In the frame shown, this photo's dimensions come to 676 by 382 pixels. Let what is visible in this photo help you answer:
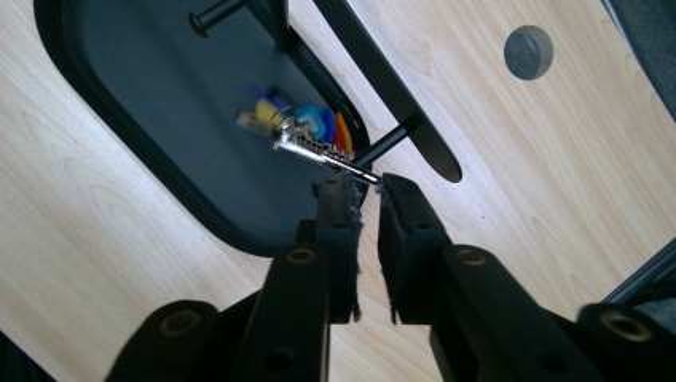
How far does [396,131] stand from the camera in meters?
0.123

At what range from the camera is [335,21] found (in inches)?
4.85

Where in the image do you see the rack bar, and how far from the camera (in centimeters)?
[383,72], 11.7 centimeters

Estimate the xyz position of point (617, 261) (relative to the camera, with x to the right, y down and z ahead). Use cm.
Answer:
(29.4, 7.5, 36.0)

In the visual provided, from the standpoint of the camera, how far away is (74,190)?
0.954ft

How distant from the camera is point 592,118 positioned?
1.115ft

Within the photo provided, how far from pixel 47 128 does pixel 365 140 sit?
26.6cm

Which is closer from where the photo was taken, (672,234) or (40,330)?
(40,330)

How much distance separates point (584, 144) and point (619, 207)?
79 mm

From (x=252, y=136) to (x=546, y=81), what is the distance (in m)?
0.282

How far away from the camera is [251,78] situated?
297mm

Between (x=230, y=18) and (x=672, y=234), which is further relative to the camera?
(x=672, y=234)

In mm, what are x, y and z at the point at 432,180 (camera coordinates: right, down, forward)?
(90, -9, 326)

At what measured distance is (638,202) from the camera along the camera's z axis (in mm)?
356

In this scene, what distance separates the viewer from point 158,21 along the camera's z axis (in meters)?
0.283

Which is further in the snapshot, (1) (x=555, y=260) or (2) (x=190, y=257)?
(1) (x=555, y=260)

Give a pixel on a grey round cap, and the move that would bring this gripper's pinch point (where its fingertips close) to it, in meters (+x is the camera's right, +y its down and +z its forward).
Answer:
(528,51), offset (0.174, -0.140, 0.216)

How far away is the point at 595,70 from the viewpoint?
33.6cm

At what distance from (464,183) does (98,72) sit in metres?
0.334
